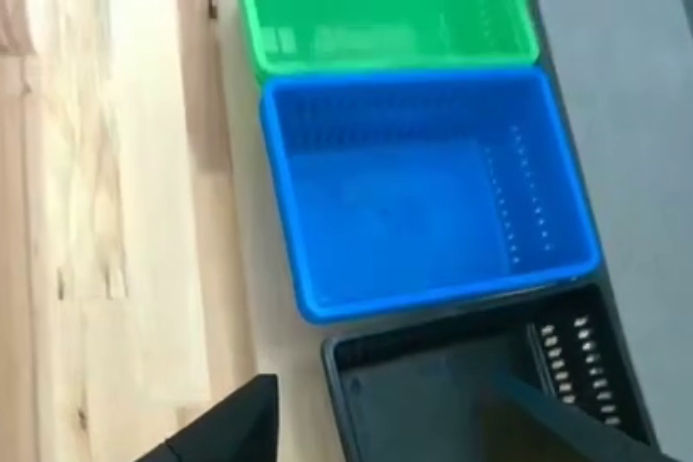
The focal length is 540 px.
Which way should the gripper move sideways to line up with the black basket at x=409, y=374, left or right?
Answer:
Right
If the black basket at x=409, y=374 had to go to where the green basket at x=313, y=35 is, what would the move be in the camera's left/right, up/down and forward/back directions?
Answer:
Left: 5.7 centimeters; up: 20.5 centimeters; forward: 1.3 centimeters
